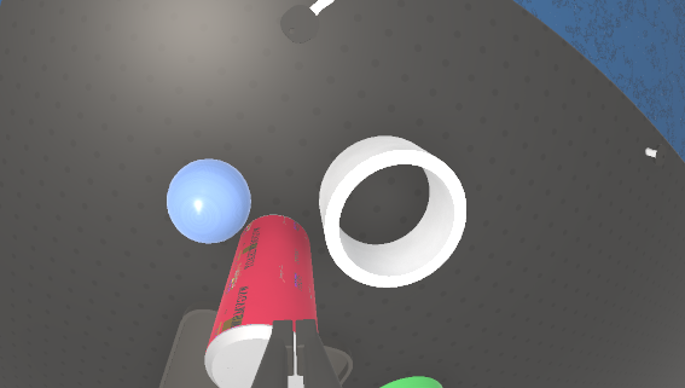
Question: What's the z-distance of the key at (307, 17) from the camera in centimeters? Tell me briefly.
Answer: It's about 22.4 centimeters away.

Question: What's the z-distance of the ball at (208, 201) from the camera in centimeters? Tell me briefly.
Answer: It's about 20.3 centimeters away.

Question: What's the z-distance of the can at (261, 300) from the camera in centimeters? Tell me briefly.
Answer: It's about 16.3 centimeters away.

